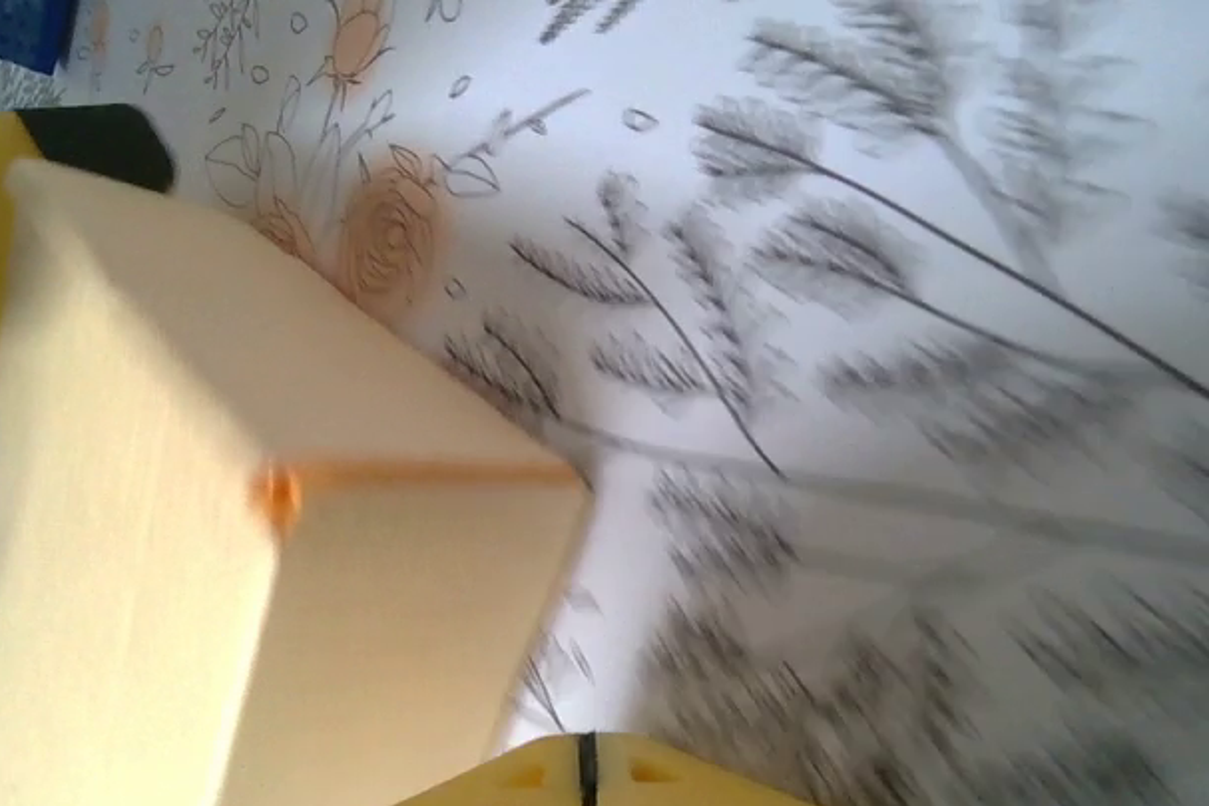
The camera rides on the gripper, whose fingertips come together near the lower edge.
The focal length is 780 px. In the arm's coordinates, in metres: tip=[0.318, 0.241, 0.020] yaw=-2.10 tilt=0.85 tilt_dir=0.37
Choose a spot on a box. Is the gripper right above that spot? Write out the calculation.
Box: pixel (234, 598)
Going straight down, the gripper lands at: (618, 761)
Error right in the picture ~ -0.013 m
Error up in the picture ~ 0.024 m
Picture right, in the arm's axes = (cos(yaw), sin(yaw)) = (cos(-2.10), sin(-2.10)) = (-0.505, -0.863)
Picture up, in the arm's axes = (-sin(yaw), cos(yaw)) = (0.863, -0.505)
Move = error right * picture right + error up * picture up = -0.013 * (-0.505, -0.863) + 0.024 * (0.863, -0.505) = (0.027, -0.001) m
Target = tip + move = (0.318, 0.241) + (0.027, -0.001) = (0.345, 0.240) m
Length of the move = sqrt(0.027**2 + (-0.001)**2) = 0.027 m
Lined up (within 0.02 m)? 0.027 >= 0.02, so no
